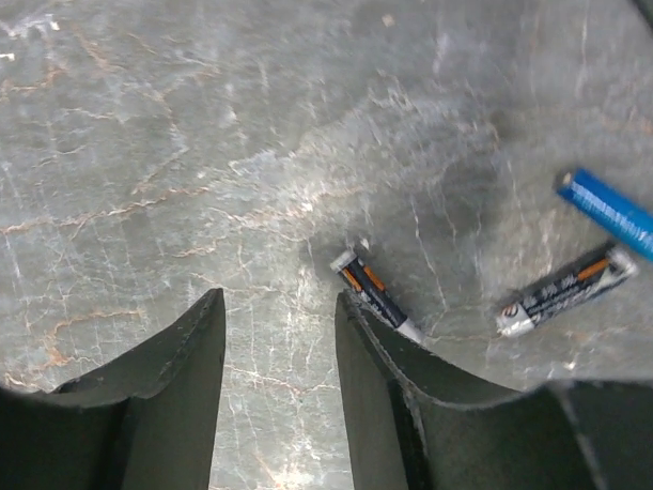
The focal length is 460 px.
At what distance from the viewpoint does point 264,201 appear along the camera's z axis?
0.591ft

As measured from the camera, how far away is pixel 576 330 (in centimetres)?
15.7

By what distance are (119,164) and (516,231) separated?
0.162 meters

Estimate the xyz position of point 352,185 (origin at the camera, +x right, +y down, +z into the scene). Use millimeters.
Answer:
(9, -21, 169)

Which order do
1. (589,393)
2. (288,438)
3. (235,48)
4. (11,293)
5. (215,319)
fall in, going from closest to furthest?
1. (589,393)
2. (215,319)
3. (235,48)
4. (288,438)
5. (11,293)

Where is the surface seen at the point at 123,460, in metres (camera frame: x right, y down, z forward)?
(-0.024, 0.026, 0.053)

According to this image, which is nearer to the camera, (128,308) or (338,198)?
(338,198)

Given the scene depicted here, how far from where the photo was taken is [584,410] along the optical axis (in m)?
0.035

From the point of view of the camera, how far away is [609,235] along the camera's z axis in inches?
5.84

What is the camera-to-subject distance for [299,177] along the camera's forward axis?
174mm

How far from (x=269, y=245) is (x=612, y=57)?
12.5 centimetres

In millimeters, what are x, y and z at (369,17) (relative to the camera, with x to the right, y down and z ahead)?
(14, -76, 155)

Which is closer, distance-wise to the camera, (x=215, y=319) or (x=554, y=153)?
(x=215, y=319)

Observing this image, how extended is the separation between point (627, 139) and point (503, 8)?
5.3cm

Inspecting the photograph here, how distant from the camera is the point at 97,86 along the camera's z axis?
192mm

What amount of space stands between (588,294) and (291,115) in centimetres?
11.3

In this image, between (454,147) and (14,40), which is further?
(14,40)

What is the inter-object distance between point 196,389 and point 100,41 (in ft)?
0.542

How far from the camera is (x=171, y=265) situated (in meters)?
0.200

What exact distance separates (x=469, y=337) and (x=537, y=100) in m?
0.081

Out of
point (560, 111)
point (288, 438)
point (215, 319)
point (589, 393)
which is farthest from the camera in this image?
point (288, 438)

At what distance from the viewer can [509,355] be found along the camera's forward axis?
165mm

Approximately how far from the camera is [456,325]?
0.551ft
